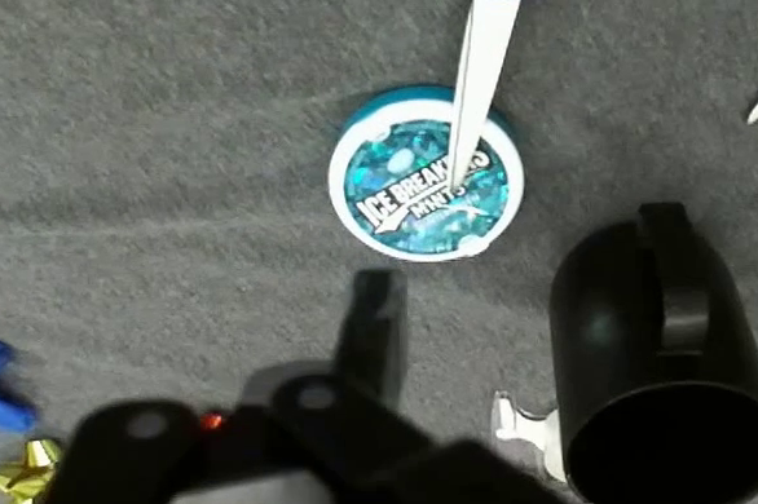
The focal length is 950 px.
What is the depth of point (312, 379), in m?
0.116
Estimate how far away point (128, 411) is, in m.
0.106
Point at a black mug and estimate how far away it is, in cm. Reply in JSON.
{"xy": [659, 317], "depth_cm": 35.2}
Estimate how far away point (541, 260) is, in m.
0.431
